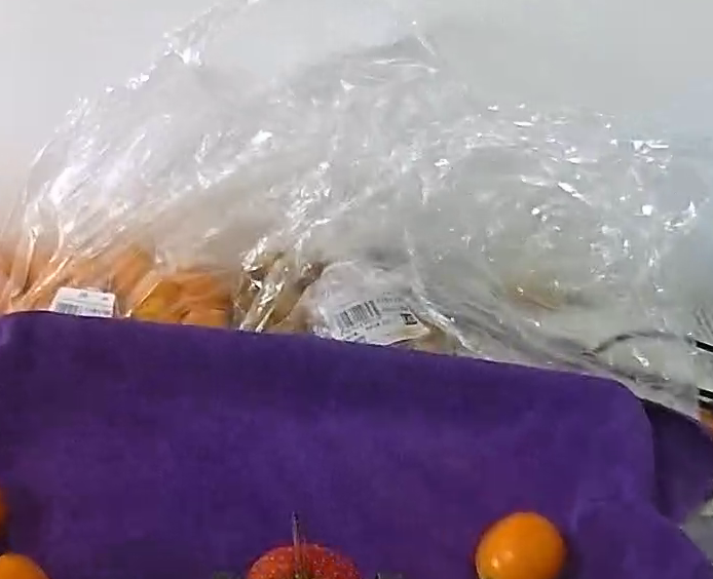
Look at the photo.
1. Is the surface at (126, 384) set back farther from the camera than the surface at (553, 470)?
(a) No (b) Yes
(b)
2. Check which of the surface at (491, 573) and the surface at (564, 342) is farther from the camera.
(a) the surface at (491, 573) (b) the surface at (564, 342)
(b)
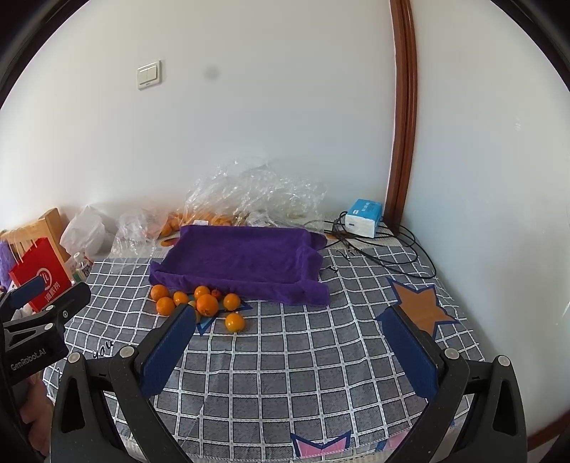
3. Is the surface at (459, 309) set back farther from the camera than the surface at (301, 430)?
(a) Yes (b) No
(a)
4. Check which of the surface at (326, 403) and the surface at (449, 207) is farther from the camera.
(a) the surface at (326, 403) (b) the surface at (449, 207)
(b)
